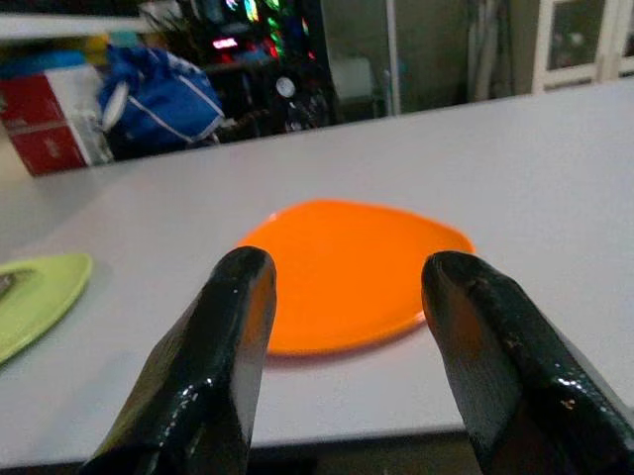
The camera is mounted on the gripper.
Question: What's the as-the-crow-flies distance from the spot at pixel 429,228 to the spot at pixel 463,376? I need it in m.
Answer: 0.311 metres

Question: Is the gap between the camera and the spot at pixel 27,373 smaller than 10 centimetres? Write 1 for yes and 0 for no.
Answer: 0

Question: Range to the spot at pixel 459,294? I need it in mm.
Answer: 80 millimetres

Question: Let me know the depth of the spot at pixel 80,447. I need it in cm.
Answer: 24.7 centimetres

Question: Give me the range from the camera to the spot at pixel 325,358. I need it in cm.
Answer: 27.6 centimetres

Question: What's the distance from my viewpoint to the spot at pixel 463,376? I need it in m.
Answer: 0.081 metres

